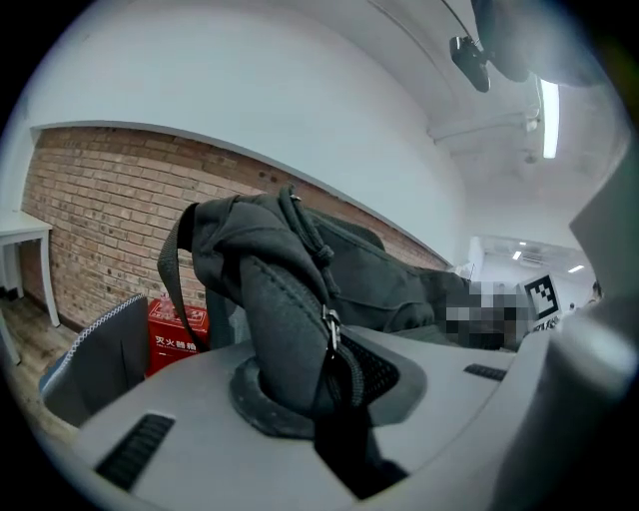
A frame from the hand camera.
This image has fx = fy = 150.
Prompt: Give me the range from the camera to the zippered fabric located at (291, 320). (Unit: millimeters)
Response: 75 millimeters

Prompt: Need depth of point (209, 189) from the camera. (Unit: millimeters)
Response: 631 millimeters

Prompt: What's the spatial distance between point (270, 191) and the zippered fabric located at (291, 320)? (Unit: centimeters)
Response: 85 centimeters

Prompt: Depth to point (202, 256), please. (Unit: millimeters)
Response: 107 millimeters

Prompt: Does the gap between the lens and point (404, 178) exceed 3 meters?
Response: No

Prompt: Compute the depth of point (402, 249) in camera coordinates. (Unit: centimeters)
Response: 145 centimeters

